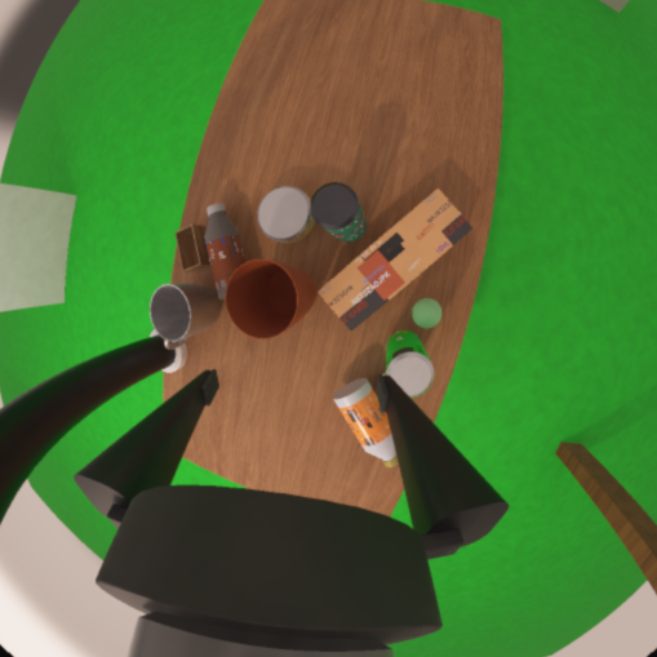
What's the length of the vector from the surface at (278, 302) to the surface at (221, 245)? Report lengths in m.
0.13
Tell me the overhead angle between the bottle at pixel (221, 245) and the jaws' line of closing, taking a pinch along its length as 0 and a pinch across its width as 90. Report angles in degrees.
73
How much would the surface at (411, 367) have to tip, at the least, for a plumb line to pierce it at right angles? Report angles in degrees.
0
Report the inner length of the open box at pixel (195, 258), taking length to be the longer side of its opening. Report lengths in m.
0.07
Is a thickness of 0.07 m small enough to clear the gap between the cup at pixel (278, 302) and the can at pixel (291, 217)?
no
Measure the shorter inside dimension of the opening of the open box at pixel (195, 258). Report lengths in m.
0.04
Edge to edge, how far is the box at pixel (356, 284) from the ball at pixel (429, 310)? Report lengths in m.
0.03
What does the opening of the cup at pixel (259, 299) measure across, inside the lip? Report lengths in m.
0.09
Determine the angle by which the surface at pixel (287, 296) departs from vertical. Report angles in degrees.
90
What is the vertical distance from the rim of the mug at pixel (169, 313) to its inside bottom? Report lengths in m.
0.09
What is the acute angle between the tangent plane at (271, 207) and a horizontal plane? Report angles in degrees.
0
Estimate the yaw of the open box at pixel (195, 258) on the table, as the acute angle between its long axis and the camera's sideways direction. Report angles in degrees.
74
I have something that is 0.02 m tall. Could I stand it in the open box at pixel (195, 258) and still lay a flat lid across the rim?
yes
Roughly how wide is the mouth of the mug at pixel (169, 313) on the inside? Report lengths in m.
0.08
